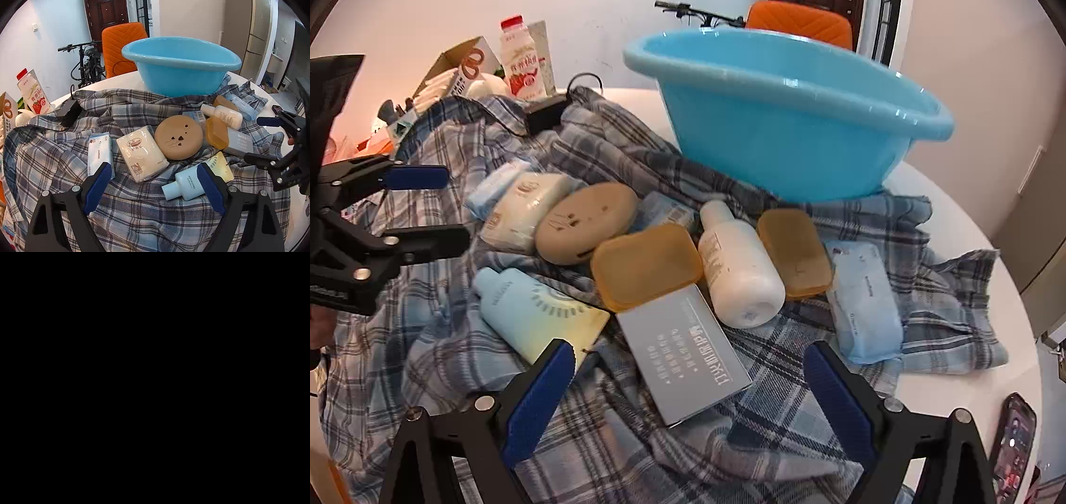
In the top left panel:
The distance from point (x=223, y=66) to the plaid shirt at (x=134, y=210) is 26.3 cm.
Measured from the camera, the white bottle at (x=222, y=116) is 20.4 cm away.
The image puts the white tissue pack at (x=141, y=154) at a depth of 17.1 cm.
